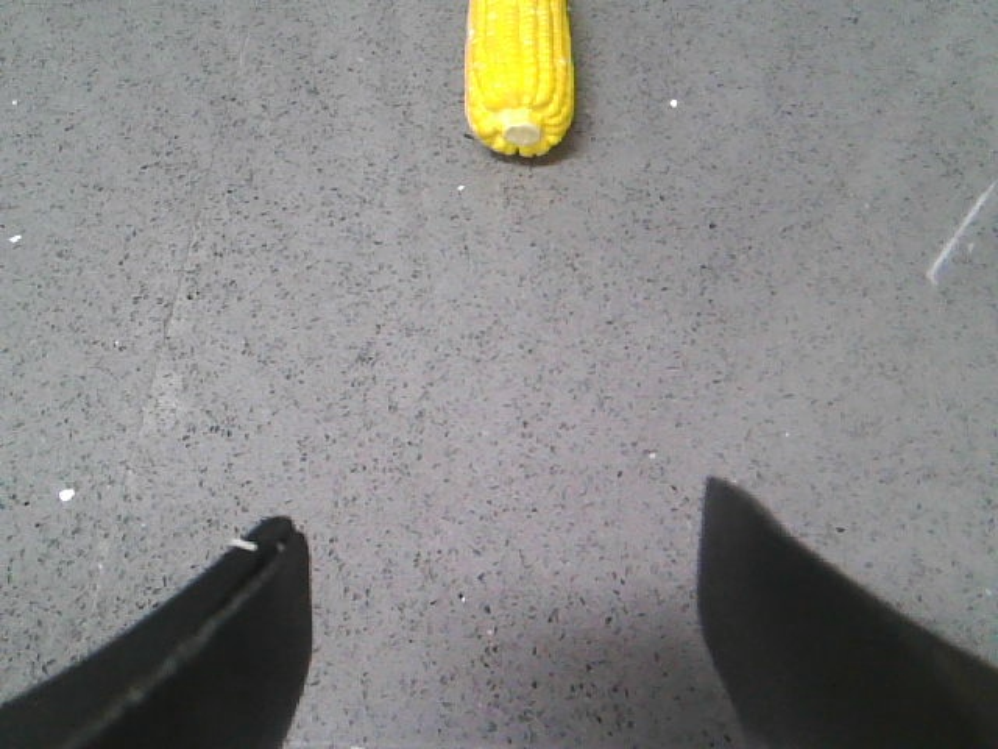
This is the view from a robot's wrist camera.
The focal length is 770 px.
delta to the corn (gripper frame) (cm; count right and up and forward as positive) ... (0.6, 7.8, 27.8)
